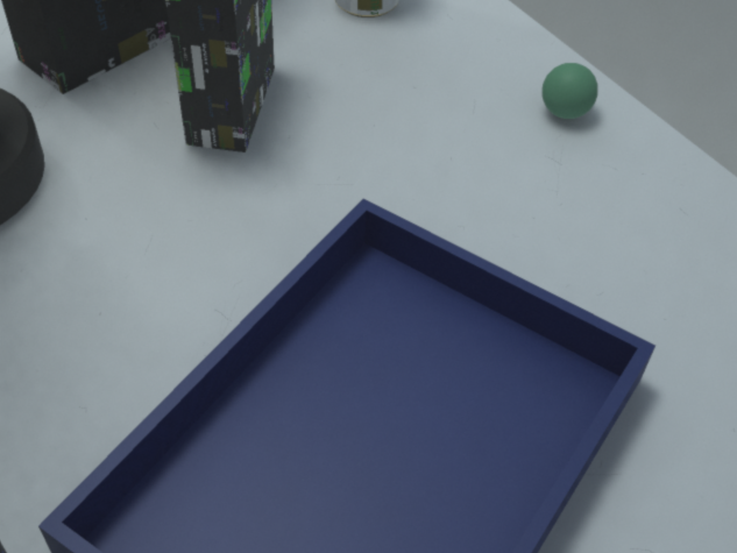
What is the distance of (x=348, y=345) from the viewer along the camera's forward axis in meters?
0.56

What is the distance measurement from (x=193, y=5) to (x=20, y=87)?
194 mm

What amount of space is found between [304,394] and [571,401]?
14.9 cm

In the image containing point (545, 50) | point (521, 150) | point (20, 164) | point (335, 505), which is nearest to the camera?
point (335, 505)

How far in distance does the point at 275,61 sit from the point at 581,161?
24.3cm

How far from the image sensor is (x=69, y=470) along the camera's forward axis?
19.71 inches

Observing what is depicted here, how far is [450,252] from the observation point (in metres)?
0.57

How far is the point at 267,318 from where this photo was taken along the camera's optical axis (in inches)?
21.14

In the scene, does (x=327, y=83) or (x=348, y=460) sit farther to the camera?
(x=327, y=83)

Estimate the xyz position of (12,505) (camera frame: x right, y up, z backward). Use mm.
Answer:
(-180, -116, -487)

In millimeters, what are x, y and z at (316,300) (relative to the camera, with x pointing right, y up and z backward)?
(-31, -15, -578)

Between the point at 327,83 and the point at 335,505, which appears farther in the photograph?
the point at 327,83

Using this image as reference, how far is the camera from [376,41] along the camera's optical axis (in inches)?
29.76

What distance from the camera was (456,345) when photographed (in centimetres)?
56.0

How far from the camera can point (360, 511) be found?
1.602 ft

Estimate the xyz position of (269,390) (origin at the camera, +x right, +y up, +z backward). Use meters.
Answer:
(-0.055, -0.063, -0.534)

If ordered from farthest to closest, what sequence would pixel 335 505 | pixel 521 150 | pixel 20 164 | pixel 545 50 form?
pixel 545 50 > pixel 521 150 > pixel 20 164 > pixel 335 505

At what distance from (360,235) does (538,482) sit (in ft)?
0.62

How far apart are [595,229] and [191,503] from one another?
0.31 meters

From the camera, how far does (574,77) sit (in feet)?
2.21

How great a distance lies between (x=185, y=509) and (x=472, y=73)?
1.330 ft

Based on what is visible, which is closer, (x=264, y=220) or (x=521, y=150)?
(x=264, y=220)

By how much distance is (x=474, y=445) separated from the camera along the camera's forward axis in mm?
516
